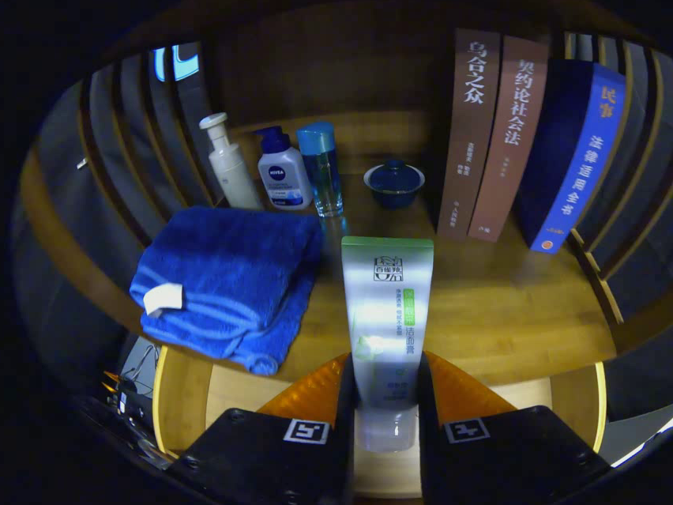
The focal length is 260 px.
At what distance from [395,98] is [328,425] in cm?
39.9

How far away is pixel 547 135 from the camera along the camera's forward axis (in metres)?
0.18

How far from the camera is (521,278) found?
222 mm

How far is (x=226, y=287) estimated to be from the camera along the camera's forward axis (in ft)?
0.67

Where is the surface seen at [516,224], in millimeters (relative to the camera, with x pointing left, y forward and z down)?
(-233, 277, -43)

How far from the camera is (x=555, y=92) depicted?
13.4 cm

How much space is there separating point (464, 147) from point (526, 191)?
0.14m

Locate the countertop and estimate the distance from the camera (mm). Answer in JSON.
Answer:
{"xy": [509, 314], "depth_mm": 199}

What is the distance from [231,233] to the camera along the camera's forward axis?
0.817ft

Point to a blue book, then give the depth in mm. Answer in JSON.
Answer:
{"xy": [573, 156], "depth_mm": 140}

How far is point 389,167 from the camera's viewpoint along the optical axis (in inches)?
11.99

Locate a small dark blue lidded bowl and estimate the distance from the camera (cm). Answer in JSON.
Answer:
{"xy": [395, 182], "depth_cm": 29.7}

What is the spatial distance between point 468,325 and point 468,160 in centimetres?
17.4

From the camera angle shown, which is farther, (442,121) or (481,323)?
(442,121)

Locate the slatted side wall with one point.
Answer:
(656, 163)

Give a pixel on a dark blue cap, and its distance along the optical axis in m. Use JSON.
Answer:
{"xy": [274, 141], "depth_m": 0.290}

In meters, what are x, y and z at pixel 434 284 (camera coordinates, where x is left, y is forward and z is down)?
(-0.096, 0.242, 0.037)

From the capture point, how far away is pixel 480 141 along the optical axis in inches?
6.96

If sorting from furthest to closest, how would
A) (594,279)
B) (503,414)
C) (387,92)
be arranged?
(387,92), (594,279), (503,414)

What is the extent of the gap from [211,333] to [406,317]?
16.8 centimetres

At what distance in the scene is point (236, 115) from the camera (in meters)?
0.36

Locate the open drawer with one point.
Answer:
(182, 401)

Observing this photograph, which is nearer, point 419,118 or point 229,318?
point 229,318
